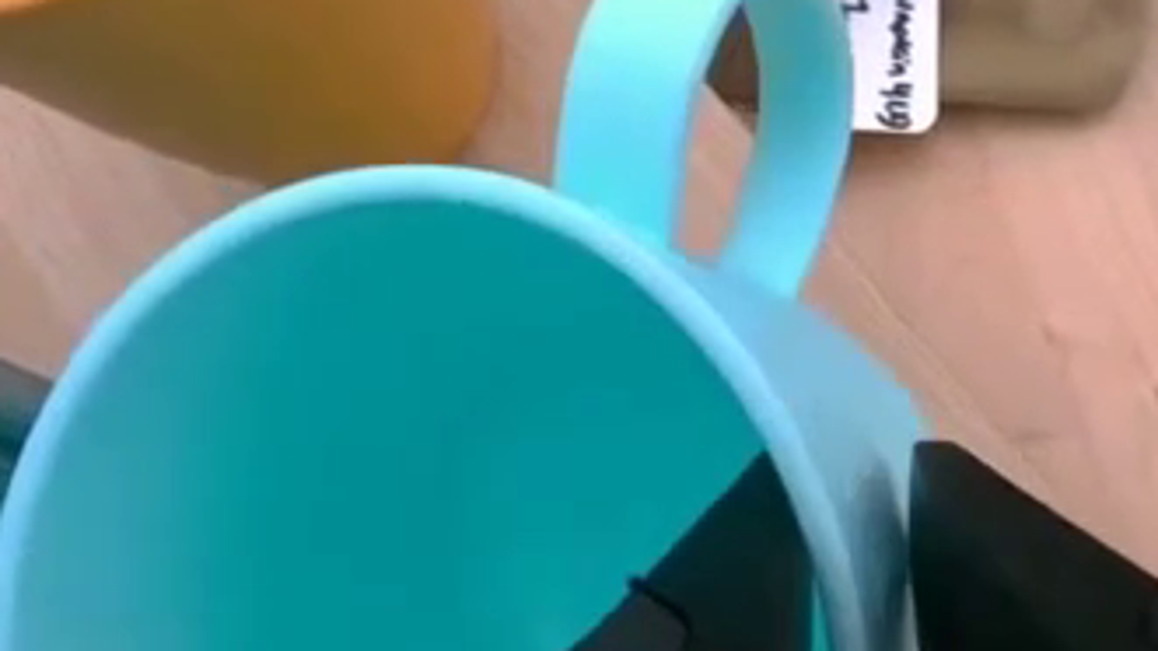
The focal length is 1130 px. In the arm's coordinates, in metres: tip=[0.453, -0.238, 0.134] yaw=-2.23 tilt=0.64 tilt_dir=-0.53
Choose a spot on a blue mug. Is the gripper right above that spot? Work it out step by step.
Blue mug: at (446, 467)
Where the gripper would land: (854, 491)
Error right in the picture ~ -0.054 m
Error up in the picture ~ 0.008 m
Picture right, in the arm's axes = (cos(yaw), sin(yaw)) = (cos(-2.23), sin(-2.23)) = (-0.612, -0.790)
Picture up, in the arm's axes = (-sin(yaw), cos(yaw)) = (0.790, -0.612)
Move = error right * picture right + error up * picture up = -0.054 * (-0.612, -0.790) + 0.008 * (0.790, -0.612) = (0.039, 0.038) m
Goal = tip + move = (0.453, -0.238) + (0.039, 0.038) = (0.492, -0.200) m
Length of the move = sqrt(0.039**2 + 0.038**2) = 0.054 m
Lined up (within 0.02 m)? 0.054 >= 0.02, so no
